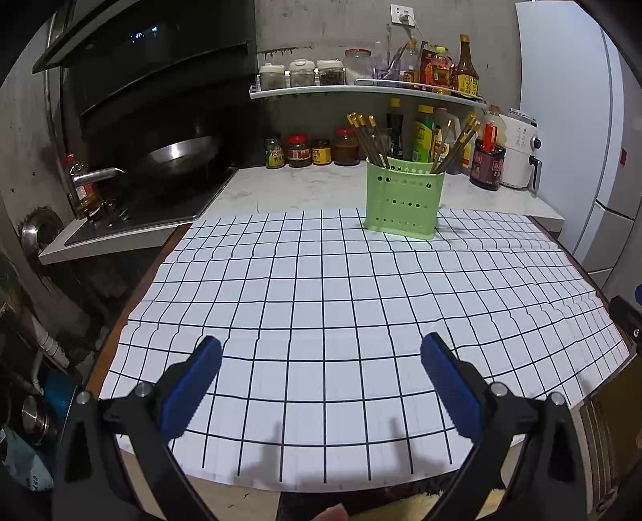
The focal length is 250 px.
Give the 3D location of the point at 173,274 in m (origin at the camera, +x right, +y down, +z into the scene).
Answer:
(-0.263, 0.007, 0.387)

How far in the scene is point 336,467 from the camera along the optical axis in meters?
0.171

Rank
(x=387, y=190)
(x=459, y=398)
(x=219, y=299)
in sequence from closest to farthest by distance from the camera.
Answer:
(x=459, y=398)
(x=219, y=299)
(x=387, y=190)

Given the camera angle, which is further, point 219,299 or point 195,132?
point 195,132

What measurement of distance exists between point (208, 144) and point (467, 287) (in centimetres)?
84.3

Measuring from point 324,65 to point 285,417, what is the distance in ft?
2.813

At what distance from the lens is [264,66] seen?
55.5 cm

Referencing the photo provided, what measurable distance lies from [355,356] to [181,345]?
0.218 metres

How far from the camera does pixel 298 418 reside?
0.694 feet

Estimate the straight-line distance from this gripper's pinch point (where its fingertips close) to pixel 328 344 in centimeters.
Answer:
15.7

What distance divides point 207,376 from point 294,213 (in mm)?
482

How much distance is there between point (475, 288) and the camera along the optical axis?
33.2 centimetres

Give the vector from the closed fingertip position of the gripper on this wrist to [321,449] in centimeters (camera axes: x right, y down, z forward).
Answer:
(0.1, 13.2, 5.5)

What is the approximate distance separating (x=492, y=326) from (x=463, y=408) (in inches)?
11.12

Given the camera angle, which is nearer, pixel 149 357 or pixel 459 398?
pixel 459 398

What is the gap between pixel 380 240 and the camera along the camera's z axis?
1.427 ft

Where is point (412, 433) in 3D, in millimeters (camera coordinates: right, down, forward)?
(90, 158, 190)

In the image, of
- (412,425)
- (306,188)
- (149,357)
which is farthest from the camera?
(306,188)

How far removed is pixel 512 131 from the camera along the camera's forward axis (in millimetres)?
555

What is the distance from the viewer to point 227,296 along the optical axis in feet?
1.129

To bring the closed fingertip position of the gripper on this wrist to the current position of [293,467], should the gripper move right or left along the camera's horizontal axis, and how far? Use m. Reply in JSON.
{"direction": "left", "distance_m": 0.024}

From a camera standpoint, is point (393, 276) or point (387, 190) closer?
point (393, 276)

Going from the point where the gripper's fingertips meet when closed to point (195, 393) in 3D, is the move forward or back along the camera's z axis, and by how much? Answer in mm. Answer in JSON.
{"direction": "back", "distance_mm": 53}

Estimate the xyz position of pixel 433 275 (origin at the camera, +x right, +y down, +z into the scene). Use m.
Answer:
(0.177, 0.008, 0.360)

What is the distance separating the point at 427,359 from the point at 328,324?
8.10 inches

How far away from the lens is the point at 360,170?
771mm

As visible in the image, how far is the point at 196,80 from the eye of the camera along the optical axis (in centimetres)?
59.7
